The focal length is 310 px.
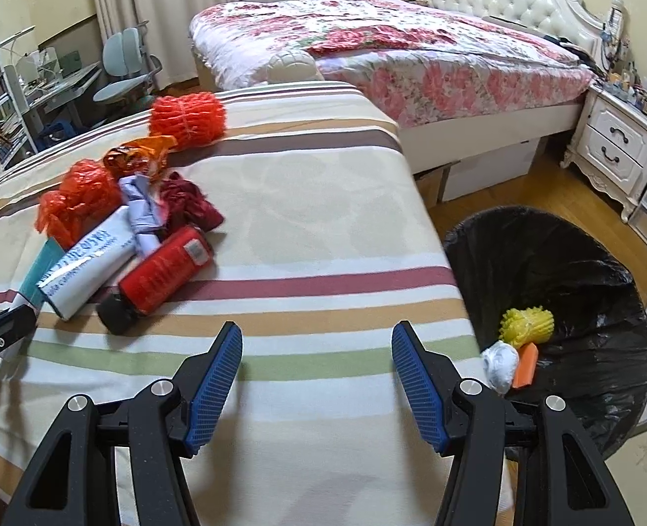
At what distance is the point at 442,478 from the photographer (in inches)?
3.64

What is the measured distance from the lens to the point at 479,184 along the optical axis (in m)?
1.133

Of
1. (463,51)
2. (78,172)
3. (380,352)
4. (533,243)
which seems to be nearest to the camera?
(380,352)

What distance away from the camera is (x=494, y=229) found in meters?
0.287

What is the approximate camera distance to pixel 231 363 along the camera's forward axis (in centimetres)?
10.5

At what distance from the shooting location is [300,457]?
10.1 cm

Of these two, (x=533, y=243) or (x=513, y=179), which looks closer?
(x=533, y=243)

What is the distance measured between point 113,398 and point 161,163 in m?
0.176

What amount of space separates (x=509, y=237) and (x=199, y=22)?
1.822 m

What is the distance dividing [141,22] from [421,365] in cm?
281.9

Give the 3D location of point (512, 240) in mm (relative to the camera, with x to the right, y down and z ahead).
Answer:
(214, -23, 299)

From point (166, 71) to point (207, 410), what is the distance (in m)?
2.949

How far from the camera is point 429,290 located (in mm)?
148

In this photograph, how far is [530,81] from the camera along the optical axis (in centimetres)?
75.4

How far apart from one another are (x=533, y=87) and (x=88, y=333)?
129.7 centimetres

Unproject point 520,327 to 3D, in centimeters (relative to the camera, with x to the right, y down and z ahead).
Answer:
(22.6, 7.6, 29.5)

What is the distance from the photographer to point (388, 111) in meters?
0.640

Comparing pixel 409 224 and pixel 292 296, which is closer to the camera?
pixel 292 296

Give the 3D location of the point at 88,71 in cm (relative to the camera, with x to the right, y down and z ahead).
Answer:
(-168.2, -135.2, 136.5)

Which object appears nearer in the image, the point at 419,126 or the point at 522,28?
the point at 419,126

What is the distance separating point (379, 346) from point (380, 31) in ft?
2.501

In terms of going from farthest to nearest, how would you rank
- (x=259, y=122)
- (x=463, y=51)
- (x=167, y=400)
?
(x=463, y=51), (x=259, y=122), (x=167, y=400)

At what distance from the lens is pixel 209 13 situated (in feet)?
4.068
